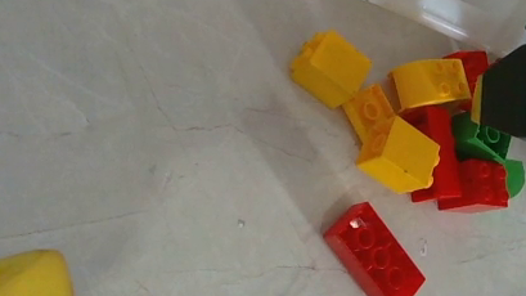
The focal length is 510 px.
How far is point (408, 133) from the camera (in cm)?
32.4
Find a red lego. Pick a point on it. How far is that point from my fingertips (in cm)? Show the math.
Where the fingertips would meet: pixel (322, 276), depth ~ 9.3 cm
Red lego: pixel (372, 256), depth ~ 30.9 cm
Ahead = object depth - fingertip depth = 30.9 - 9.3 = 21.6 cm
Right of the fingertips ~ 3.3 cm
Down from the fingertips ~ 7.0 cm
Straight-line distance = sqrt(ahead**2 + right**2 + down**2) = sqrt(21.6**2 + 3.3**2 + 7.0**2) = 22.9 cm
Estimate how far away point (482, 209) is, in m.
0.368
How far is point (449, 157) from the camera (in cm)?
35.5
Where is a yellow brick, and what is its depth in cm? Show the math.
Pixel: (329, 67)
Edges: (302, 46), (358, 91)
Apparent size = sqrt((358 - 302)**2 + (91 - 46)**2) = 72 px
True size ~ 4.7 cm
Distance from the camera = focal length * true size / apparent size = 510 * 4.7 / 72 = 33.3 cm
